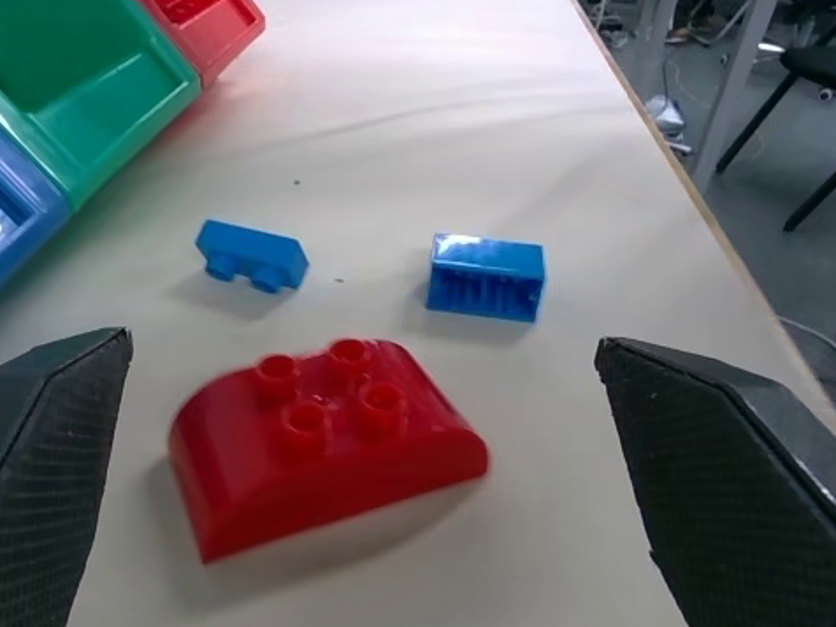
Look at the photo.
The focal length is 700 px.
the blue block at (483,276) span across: 3.1cm
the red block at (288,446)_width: 3.4cm
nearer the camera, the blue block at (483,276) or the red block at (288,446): the red block
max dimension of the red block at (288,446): 5.8cm
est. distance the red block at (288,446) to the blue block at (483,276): 9.0cm
